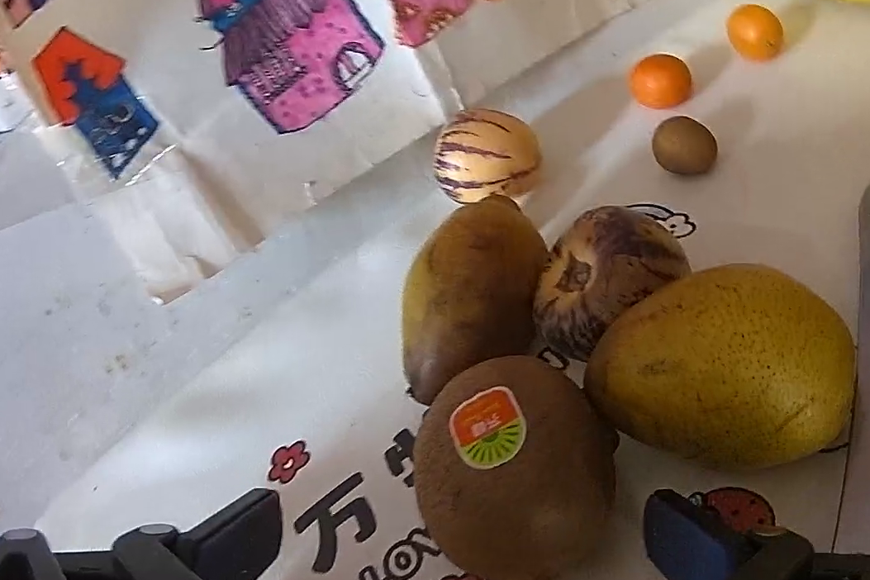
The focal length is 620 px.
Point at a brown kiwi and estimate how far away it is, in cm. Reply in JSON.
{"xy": [517, 478], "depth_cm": 14.2}
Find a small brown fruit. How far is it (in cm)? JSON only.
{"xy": [682, 143], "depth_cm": 24.7}
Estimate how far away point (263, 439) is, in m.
0.270
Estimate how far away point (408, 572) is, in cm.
19.1
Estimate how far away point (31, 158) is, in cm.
24.5
